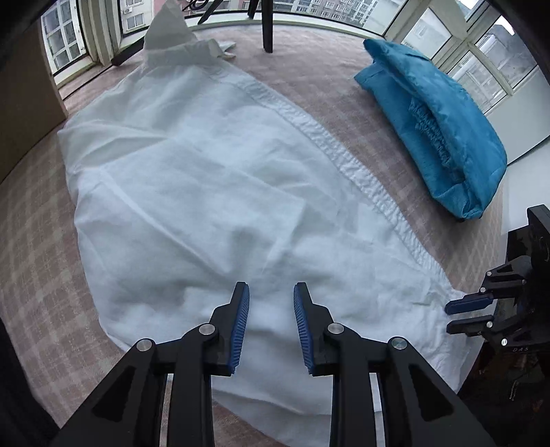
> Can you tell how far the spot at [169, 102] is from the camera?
0.161 m
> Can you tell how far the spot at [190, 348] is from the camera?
0.062 m
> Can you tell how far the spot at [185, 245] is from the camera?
0.107 m
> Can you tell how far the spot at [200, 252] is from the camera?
0.110 m
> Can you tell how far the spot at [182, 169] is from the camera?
0.122 m
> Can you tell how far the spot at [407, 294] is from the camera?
0.152 m
